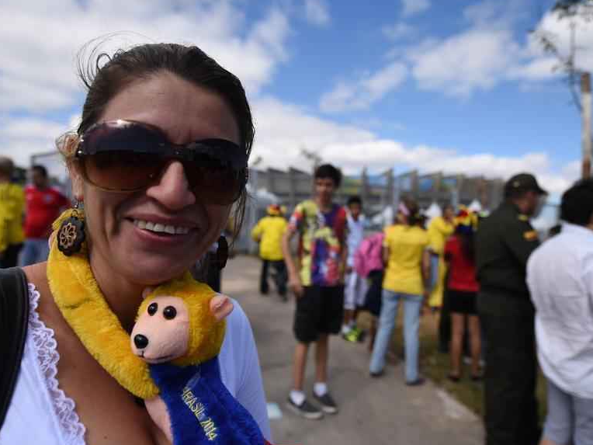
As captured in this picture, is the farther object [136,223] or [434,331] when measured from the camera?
[434,331]

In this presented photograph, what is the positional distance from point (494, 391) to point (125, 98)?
11.9ft

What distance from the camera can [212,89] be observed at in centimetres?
113

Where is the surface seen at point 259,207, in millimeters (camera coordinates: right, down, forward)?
(-1272, -518, 15095)

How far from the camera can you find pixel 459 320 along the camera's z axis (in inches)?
199

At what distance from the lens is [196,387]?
97cm

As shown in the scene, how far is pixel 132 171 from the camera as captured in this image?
3.43 ft

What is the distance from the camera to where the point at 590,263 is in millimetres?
2759

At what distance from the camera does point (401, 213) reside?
5395 millimetres

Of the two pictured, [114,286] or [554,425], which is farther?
[554,425]

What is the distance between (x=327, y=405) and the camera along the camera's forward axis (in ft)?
14.1

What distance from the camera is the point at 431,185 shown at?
13664 mm

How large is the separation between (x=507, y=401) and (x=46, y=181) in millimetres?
6523

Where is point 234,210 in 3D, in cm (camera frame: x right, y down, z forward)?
(-24, -4, 166)

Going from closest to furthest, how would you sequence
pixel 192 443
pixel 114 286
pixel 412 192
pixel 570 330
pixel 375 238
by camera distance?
pixel 192 443 < pixel 114 286 < pixel 570 330 < pixel 375 238 < pixel 412 192

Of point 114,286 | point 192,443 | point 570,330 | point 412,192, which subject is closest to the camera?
point 192,443

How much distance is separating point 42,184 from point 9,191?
23.8 inches

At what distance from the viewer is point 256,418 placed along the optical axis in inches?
50.6

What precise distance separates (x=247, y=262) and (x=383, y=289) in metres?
8.02

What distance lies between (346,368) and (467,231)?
222cm

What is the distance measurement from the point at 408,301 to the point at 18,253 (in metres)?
5.54

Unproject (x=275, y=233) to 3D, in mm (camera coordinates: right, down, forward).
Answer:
(-411, 207, 8462)
